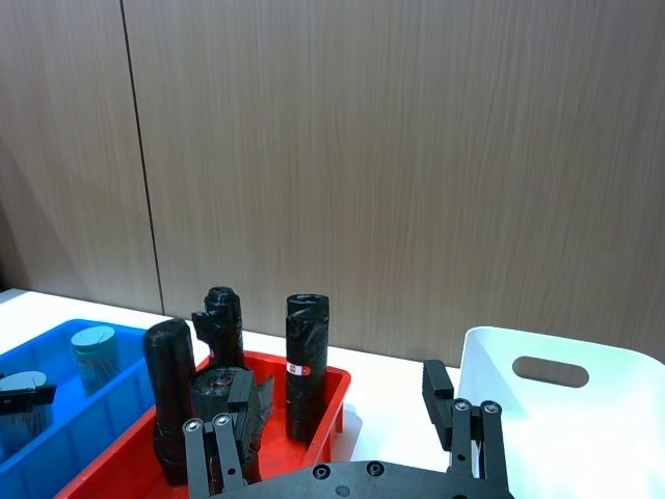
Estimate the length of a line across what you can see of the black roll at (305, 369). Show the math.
True size ≈ 4.1 cm
Edges: (287, 369), (325, 369)
Size in pixels = 325 − 287 = 38 px
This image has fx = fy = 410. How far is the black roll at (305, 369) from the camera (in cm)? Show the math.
Depth = focal length × true size / size in pixels = 410 × 4.1 / 38 = 44.2 cm
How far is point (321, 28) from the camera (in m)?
0.519
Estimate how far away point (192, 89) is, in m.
0.599
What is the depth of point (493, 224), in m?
0.526
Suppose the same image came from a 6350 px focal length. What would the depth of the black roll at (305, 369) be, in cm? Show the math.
Depth = focal length × true size / size in pixels = 6350 × 4.1 / 38 = 685.1 cm
